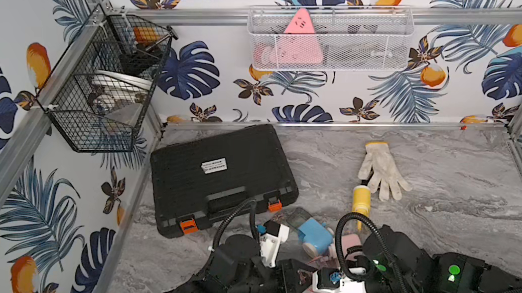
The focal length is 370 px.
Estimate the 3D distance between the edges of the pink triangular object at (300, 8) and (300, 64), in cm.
13.2
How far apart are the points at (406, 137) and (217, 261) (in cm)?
80.7
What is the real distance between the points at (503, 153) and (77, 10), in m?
1.228
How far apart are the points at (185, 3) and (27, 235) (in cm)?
62.7
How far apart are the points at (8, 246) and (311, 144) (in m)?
0.783
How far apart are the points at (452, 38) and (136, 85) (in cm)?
81.2
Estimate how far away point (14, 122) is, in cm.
68.4
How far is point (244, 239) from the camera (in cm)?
62.3
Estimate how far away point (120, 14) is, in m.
0.935
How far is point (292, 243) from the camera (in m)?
0.971
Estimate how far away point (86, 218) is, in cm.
88.4
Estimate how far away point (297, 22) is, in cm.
90.5
